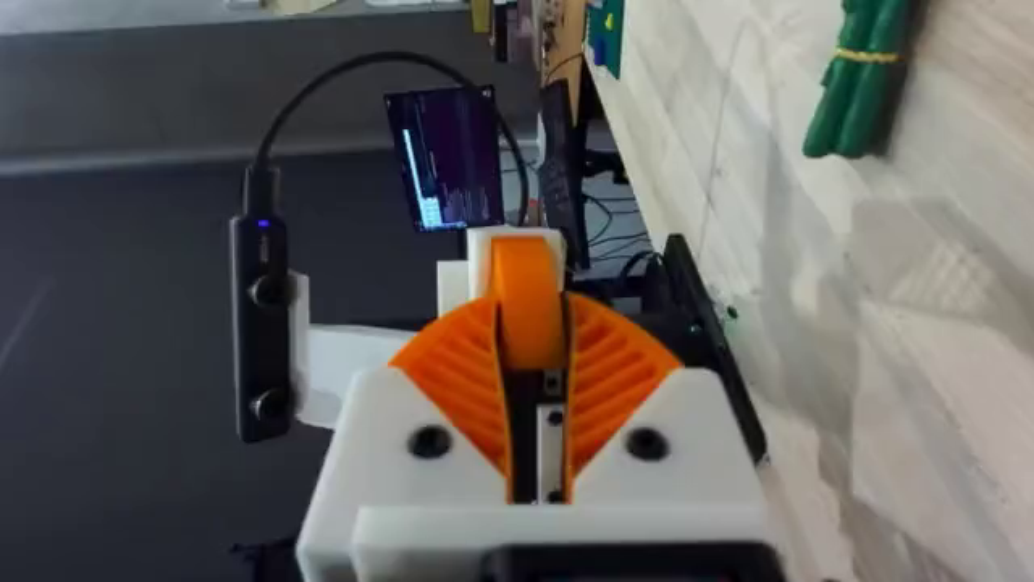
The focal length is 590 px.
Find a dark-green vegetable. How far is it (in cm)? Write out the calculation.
Pixel: (857, 73)
Endpoints: (825, 68), (898, 88)
Size in pixels = √((898 − 825)² + (88 − 68)²) = 76 px
True size ≈ 3.1 cm
Depth = focal length × true size / size in pixels = 590 × 3.1 / 76 = 24.1 cm
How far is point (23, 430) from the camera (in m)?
2.09
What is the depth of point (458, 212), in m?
2.44
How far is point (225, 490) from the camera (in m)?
2.00
